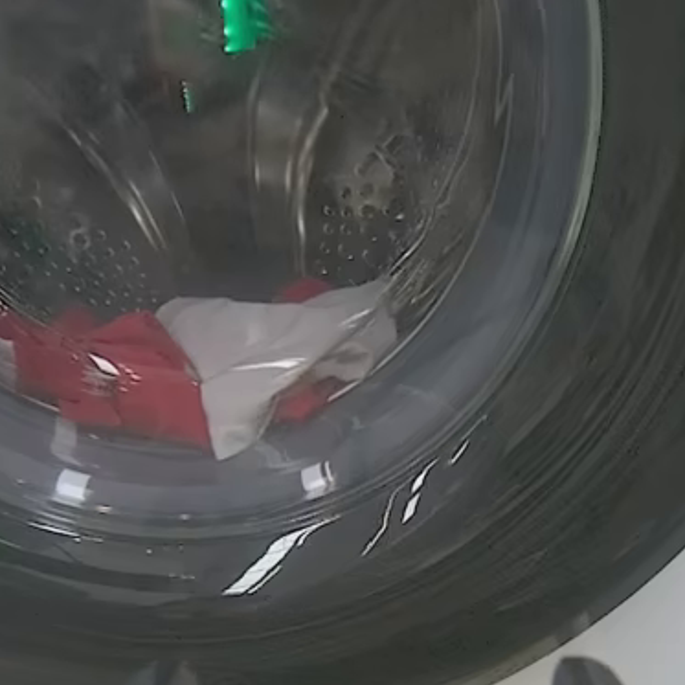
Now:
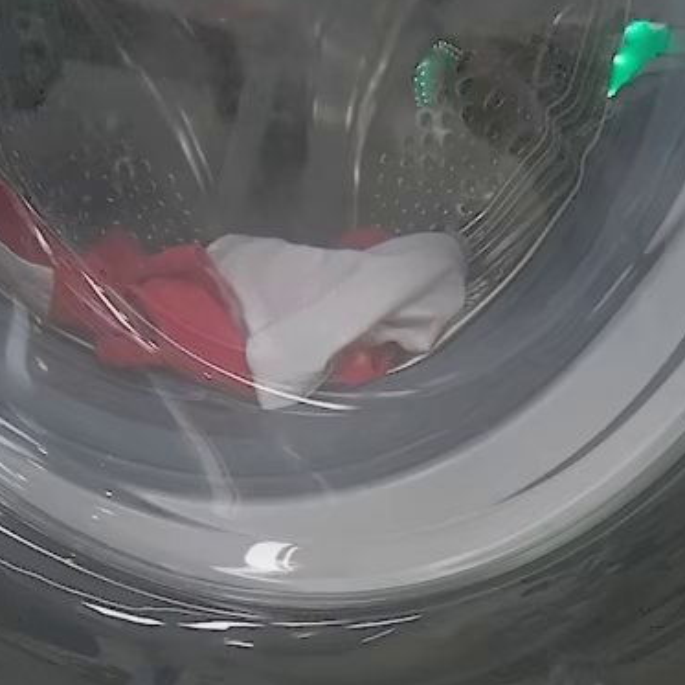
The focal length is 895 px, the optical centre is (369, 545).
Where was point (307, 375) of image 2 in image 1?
[256, 413]
